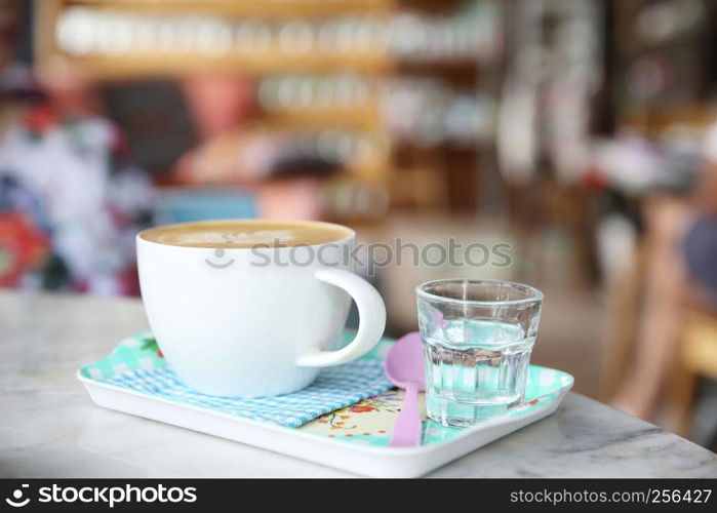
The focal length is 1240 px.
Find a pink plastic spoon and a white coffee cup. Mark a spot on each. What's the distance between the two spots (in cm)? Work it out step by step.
Pink plastic spoon: at (409, 381), depth: about 63.1 cm
White coffee cup: at (255, 312), depth: about 58.5 cm
Offset across the image: about 8.3 cm
Depth offset = 63.1 - 58.5 = 4.6 cm
Straight-line distance = sqrt(offset across the image^2 + depth offset^2) = sqrt(8.3^2 + 4.6^2) = 9.5 cm
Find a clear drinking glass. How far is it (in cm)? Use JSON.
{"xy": [476, 346], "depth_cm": 58.6}
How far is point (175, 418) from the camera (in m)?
0.576
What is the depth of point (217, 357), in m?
0.591
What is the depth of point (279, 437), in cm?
54.6
